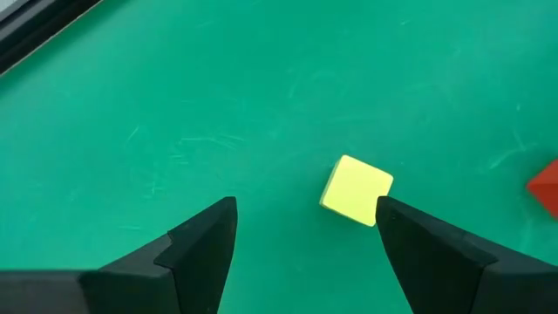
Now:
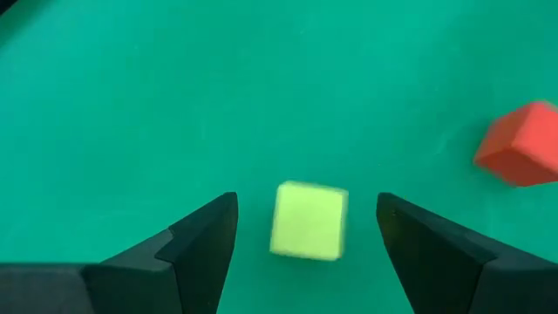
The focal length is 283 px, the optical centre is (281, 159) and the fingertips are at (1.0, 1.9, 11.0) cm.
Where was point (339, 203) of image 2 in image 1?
[384, 184]
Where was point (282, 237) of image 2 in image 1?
[331, 197]
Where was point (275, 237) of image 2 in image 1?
[325, 195]
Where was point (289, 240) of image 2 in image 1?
[336, 201]
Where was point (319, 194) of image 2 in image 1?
[370, 172]
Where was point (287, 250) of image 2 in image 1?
[333, 209]
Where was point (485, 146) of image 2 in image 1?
[544, 175]
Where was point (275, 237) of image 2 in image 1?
[325, 196]
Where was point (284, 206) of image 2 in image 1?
[338, 174]
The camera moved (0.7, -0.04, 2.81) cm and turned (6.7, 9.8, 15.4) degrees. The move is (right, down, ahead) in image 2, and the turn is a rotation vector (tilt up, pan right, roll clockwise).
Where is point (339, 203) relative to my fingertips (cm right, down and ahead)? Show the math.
Same point in image 1: (384, 184)
Lens distortion: small
Corrected for the turn = (384, 184) rotated by (-6.7, -9.8, -15.4) degrees = (340, 194)
Parallax in y = 194 - 203 = -9 px, too small to triangulate
Depth ≈ 12.6 cm
Right of the camera = (x - centre x) * depth / focal length = (339 - 281) * 12.6 / 283 = 2.6 cm
Down from the camera = (y - centre y) * depth / focal length = (203 - 159) * 12.6 / 283 = 2.0 cm
Offset = (right, down, depth) - fingertips = (2.6, 2.0, 12.6) - (1.0, 1.9, 11.0) = (1.6, 0.1, 1.6) cm
Between the fingers? no
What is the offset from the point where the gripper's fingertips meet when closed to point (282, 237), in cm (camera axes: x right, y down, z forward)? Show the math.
Same point in image 1: (331, 197)
Lens distortion: small
Corrected for the turn = (331, 197) rotated by (-6.7, -9.8, -15.4) degrees = (296, 222)
Parallax in y = 222 - 237 = -15 px
Pixels from centre = 222 - 159 = 63 px
Depth = (focal length * move down - pixels from centre * move ahead) / parallax = (283 * (-0.04) - 63 * 2.81) / (-15) = (-11.32 - 177.03) / (-15) = -188.35 / (-15) = 12.6 cm
Right of the camera = (x - centre x) * depth / focal length = (282 - 281) * 12.6 / 283 = 0.0 cm
Down from the camera = (y - centre y) * depth / focal length = (237 - 159) * 12.6 / 283 = 3.5 cm
Offset = (right, down, depth) - fingertips = (0.0, 3.5, 12.6) - (1.0, 1.9, 11.0) = (-1.0, 1.6, 1.6) cm
Between the fingers? no
